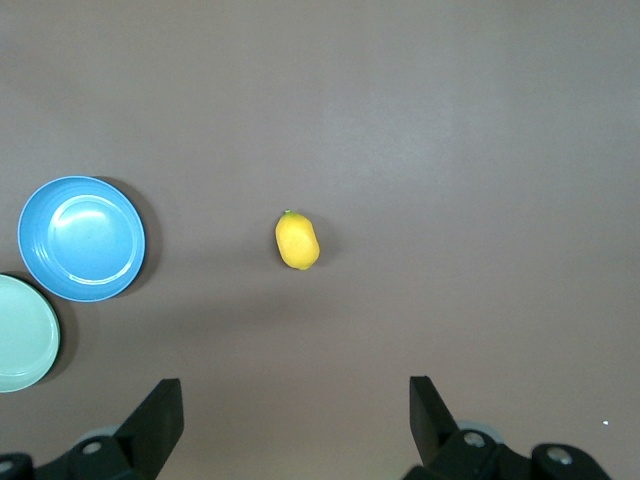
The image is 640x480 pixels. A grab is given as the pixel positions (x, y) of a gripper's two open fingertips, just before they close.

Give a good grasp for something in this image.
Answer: [[273, 246], [322, 231]]

